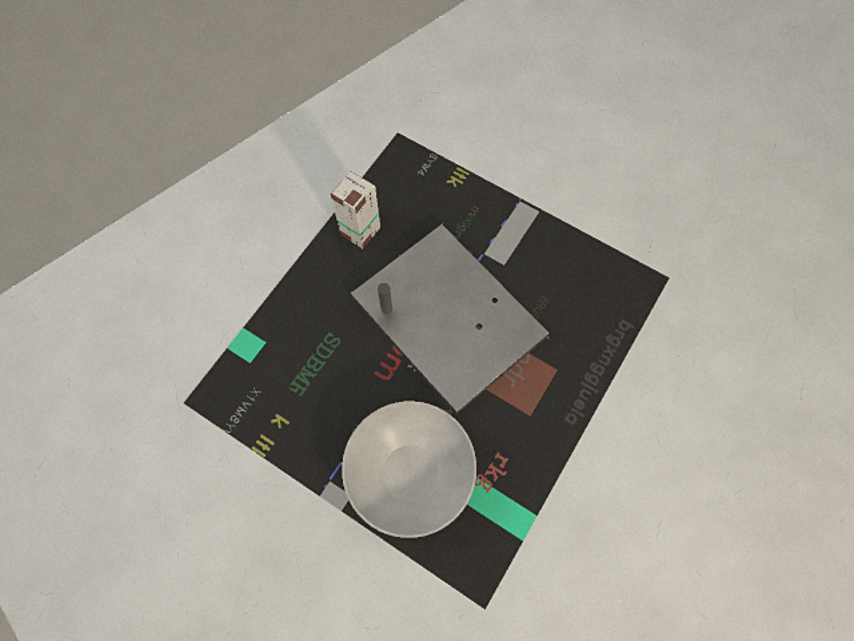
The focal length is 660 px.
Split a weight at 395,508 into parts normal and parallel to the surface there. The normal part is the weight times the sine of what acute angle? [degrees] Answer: 56
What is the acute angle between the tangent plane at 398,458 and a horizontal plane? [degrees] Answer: 1
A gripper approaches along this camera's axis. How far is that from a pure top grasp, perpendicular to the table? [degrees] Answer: 21
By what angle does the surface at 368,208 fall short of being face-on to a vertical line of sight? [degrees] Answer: 90
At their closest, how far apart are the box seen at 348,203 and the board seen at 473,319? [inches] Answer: 1
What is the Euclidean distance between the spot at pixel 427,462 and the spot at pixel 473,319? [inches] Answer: 5
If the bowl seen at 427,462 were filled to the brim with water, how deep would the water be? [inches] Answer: 1
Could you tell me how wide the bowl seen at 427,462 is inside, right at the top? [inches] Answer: 4
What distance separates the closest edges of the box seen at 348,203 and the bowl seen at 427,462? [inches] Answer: 6
